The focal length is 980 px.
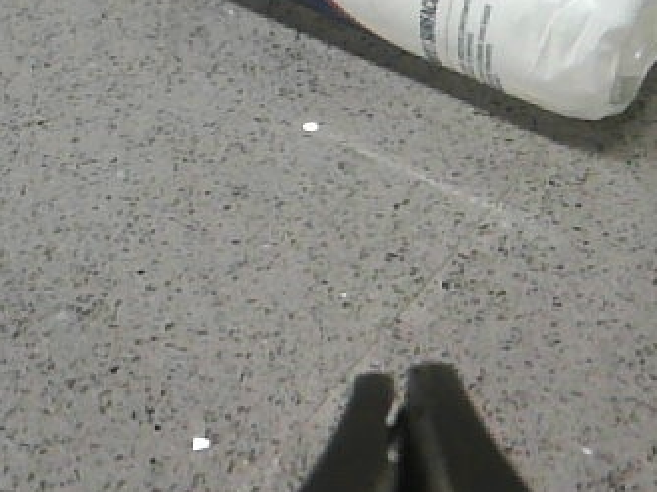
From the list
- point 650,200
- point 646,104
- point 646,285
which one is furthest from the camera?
point 646,104

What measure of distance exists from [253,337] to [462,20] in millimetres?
134

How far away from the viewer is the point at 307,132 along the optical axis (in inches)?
14.59

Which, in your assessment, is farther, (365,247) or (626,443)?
(365,247)

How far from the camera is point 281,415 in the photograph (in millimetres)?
297

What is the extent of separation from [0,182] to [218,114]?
8.1 centimetres

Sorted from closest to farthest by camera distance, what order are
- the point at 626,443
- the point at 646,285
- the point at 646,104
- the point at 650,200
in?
1. the point at 626,443
2. the point at 646,285
3. the point at 650,200
4. the point at 646,104

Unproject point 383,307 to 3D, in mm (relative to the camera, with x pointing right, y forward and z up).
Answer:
(18, 319, -20)

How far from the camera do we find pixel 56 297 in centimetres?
32.8

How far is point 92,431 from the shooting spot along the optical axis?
298 mm

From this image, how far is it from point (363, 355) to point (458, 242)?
55 millimetres

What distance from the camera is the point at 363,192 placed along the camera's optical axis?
1.148 ft

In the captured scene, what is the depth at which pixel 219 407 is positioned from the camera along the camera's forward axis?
0.984 feet

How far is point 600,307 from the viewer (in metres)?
0.314

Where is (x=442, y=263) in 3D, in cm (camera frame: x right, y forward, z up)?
(3.8, 32.8, -0.6)

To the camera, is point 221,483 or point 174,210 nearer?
point 221,483

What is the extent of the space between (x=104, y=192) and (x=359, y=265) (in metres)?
0.097

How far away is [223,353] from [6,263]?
0.274 ft

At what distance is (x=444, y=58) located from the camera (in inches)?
14.27

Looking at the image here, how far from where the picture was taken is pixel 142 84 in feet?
1.285

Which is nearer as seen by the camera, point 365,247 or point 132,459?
point 132,459

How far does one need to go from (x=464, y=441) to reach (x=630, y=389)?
0.217 m

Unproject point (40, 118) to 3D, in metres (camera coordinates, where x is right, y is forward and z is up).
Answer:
(-0.109, 0.382, 0.049)
